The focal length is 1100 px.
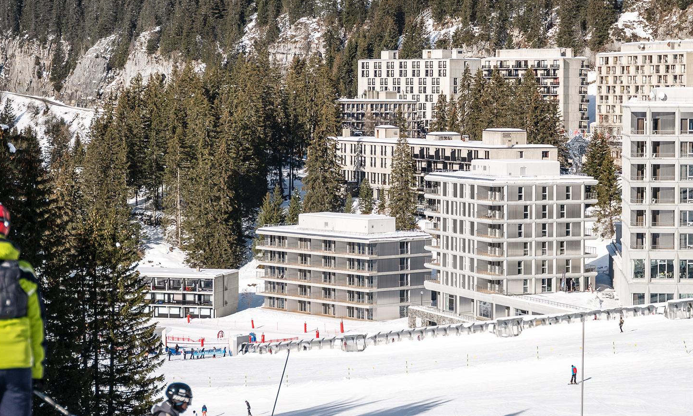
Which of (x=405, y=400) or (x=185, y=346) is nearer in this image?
(x=405, y=400)

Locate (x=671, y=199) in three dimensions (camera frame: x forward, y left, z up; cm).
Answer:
(6330, -1912, 49)

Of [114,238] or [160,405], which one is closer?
[160,405]

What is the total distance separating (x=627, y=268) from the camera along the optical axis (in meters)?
64.2

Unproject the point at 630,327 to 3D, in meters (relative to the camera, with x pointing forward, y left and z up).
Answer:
(54.88, -14.43, -6.06)

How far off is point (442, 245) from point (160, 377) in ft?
135

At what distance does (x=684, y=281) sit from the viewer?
2463 inches

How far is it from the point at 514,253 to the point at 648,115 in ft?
44.4

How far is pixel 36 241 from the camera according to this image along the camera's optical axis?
32.4 meters

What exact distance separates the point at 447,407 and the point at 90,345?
12982 mm

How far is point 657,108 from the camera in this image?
210 ft

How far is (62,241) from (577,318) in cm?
3076

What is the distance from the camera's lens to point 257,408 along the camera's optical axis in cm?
4537

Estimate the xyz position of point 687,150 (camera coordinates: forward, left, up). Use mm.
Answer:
(63388, -20106, 3377)

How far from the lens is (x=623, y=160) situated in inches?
2703

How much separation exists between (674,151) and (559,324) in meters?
13.7

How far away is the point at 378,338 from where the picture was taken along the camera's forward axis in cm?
6061

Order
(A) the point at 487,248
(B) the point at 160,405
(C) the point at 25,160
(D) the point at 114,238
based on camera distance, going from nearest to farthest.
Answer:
1. (B) the point at 160,405
2. (C) the point at 25,160
3. (D) the point at 114,238
4. (A) the point at 487,248

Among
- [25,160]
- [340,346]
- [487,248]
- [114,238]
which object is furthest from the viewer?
[487,248]

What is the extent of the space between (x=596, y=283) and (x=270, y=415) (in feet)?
131

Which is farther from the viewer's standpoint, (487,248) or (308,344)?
(487,248)

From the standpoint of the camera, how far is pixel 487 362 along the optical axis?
50.7 m

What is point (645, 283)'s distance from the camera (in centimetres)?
6254
